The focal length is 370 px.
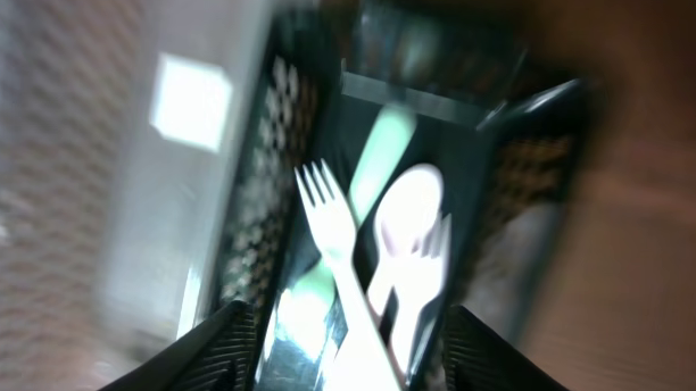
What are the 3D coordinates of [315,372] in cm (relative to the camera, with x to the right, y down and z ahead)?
(-2.2, 12.1, 25.1)

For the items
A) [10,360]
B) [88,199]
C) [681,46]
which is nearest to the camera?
[681,46]

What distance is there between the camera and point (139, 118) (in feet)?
0.874

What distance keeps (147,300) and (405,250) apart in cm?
19.8

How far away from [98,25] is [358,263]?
0.834ft

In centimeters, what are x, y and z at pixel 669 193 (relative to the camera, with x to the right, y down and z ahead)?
(19.1, -0.1, 21.9)

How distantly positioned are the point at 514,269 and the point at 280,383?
0.577 ft

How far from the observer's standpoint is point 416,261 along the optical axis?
232 millimetres

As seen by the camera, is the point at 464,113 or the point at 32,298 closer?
the point at 464,113

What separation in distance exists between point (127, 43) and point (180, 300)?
19.1cm

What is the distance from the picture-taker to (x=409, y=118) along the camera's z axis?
22.9 cm

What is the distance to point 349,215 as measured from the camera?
233 mm

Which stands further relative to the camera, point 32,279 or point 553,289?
point 32,279

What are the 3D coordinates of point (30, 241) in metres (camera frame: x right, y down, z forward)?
(-0.253, 0.037, 0.289)

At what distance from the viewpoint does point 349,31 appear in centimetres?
23.3

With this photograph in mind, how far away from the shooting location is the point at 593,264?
0.748 feet

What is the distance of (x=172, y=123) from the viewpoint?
0.861 feet

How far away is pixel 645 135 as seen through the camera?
21.8 centimetres

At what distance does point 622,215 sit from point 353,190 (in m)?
0.165

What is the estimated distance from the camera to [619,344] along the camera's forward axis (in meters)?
0.229

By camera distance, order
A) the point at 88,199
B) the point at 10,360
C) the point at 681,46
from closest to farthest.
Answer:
1. the point at 681,46
2. the point at 88,199
3. the point at 10,360

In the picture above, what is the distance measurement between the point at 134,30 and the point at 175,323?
0.216 m

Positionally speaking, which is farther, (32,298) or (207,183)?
(32,298)
